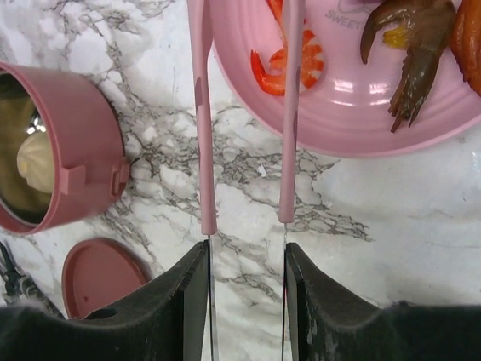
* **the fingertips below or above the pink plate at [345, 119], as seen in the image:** Below.
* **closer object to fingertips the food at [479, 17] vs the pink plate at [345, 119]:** The pink plate.
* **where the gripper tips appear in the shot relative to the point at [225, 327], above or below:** Above.
